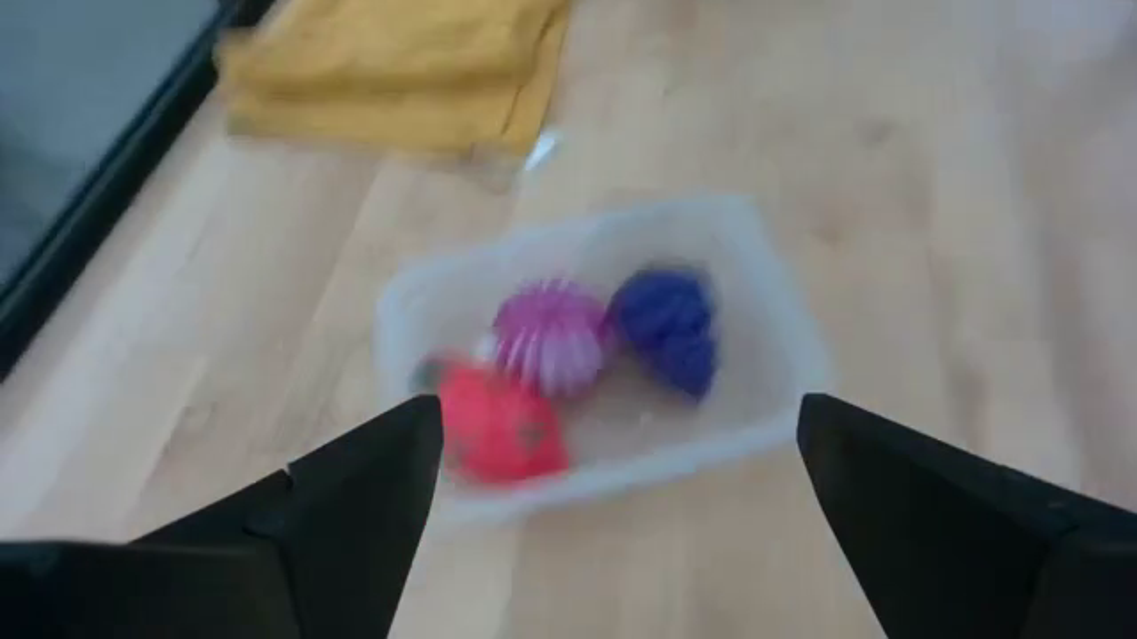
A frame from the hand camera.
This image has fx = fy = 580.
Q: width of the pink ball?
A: 5.4 centimetres
